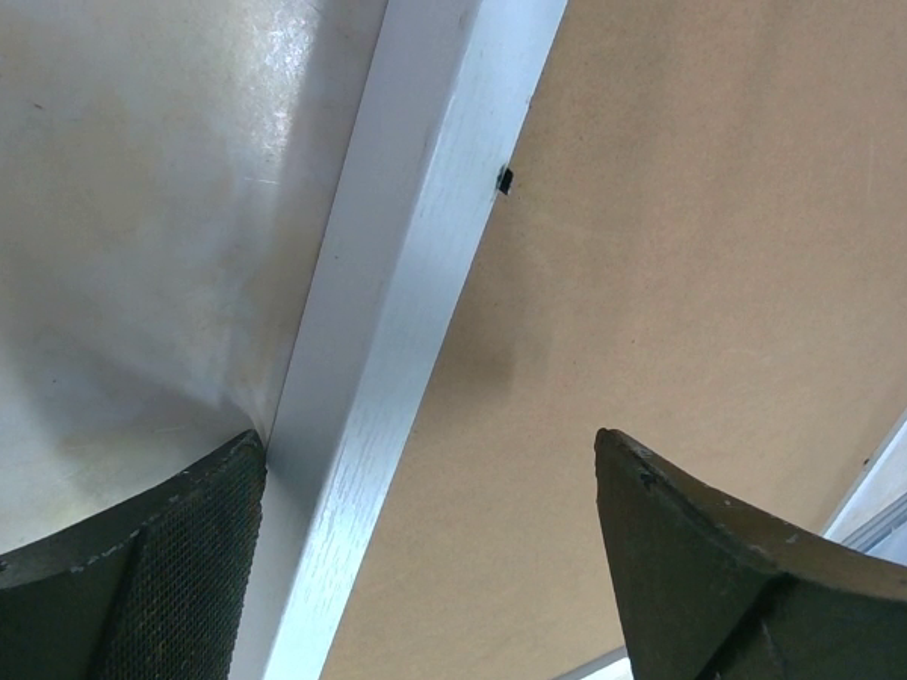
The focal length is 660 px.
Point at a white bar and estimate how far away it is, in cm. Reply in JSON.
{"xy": [461, 49], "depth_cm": 10.4}
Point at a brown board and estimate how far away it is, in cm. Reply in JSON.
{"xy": [786, 159], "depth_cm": 20.4}
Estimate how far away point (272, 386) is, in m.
0.14
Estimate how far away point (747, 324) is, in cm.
24.4
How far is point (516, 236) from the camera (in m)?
0.15
